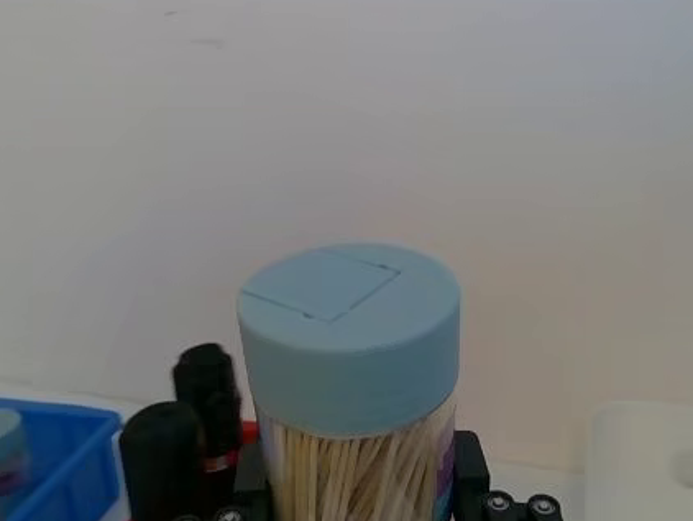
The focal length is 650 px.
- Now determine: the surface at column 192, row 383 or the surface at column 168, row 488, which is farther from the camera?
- The surface at column 192, row 383
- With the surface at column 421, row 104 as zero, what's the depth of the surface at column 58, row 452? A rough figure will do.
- 7 centimetres
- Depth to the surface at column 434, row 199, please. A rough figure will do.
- 48 centimetres
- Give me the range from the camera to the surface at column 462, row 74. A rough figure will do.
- 44 centimetres
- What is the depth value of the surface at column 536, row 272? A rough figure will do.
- 47 centimetres
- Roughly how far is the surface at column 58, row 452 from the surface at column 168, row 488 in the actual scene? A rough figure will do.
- 25 centimetres
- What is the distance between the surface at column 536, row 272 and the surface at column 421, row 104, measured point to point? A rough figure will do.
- 15 centimetres
